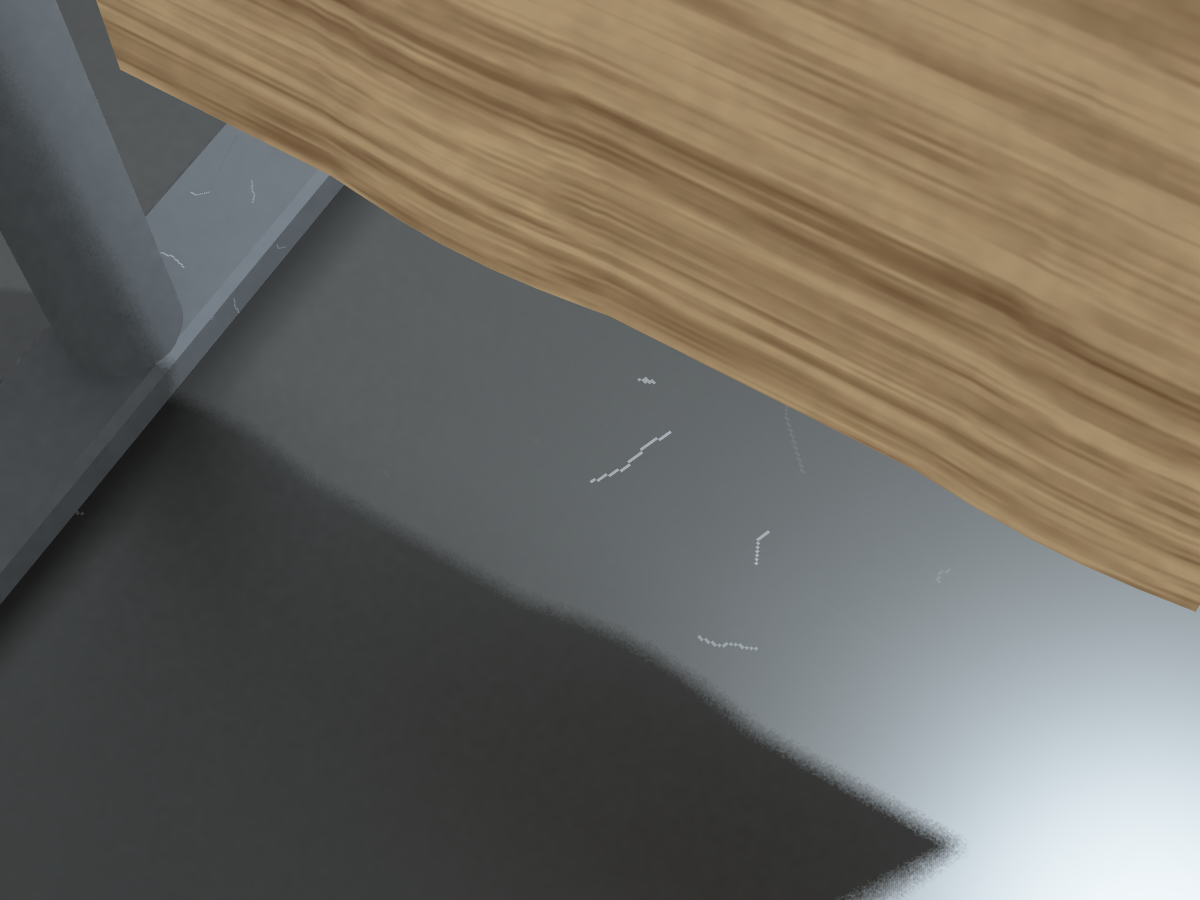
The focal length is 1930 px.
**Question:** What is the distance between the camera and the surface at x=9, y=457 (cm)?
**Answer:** 40.4 cm

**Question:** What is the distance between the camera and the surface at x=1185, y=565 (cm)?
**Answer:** 22.2 cm

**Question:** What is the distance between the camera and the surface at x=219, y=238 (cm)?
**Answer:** 42.9 cm

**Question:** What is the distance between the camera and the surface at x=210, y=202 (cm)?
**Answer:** 43.4 cm

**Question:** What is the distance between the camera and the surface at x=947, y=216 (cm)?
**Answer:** 19.7 cm

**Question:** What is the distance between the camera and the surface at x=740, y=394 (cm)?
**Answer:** 41.9 cm

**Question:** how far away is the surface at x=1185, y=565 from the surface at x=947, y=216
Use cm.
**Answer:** 5.4 cm

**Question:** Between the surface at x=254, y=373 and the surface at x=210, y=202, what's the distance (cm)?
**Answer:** 4.1 cm

